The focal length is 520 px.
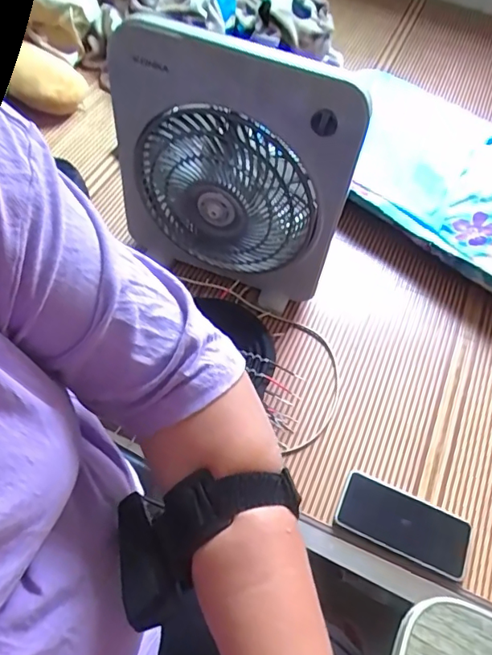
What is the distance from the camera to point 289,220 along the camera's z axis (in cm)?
70.1

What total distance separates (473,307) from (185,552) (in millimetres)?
746

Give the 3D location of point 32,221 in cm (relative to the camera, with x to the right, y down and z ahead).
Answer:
(-9.6, -4.8, 23.5)

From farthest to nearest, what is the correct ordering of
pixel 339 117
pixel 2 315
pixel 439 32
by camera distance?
pixel 439 32 > pixel 339 117 > pixel 2 315

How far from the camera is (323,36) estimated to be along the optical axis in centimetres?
111.4

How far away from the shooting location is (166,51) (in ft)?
1.964

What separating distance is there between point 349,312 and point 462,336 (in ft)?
0.611

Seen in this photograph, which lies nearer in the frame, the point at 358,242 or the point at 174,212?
the point at 174,212

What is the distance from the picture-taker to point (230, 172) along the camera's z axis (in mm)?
655

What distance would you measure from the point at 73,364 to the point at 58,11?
104.6 cm

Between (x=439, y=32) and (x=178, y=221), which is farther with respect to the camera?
(x=439, y=32)

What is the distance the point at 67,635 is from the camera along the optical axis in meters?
0.276

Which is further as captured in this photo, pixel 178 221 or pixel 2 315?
pixel 178 221

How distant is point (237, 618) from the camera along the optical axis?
0.805 feet

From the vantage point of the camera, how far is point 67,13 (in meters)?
1.044

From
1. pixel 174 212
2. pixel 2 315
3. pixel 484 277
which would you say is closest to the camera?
pixel 2 315

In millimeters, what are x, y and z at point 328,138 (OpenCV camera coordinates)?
(93, -213, 584)

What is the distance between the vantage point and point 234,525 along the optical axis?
0.267 metres

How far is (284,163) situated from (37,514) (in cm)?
50.3

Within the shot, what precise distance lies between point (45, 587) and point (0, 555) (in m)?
0.056

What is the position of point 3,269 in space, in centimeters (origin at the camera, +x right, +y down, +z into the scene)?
(-10.6, -2.5, 22.7)

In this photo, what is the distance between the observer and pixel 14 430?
0.236m

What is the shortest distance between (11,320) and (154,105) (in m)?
0.482
